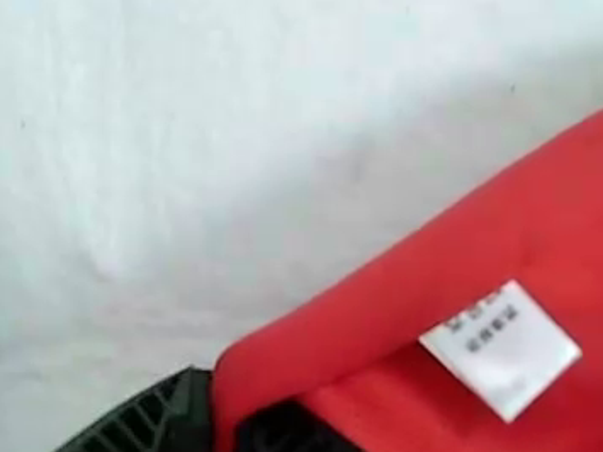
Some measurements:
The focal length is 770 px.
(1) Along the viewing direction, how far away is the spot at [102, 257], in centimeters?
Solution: 15.2
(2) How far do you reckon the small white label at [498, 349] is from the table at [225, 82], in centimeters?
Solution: 7.2
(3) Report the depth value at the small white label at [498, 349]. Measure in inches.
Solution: 5.1
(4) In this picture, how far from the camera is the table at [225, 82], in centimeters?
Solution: 15.2
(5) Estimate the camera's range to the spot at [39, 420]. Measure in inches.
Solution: 6.0
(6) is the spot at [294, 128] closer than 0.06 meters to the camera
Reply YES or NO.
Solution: NO
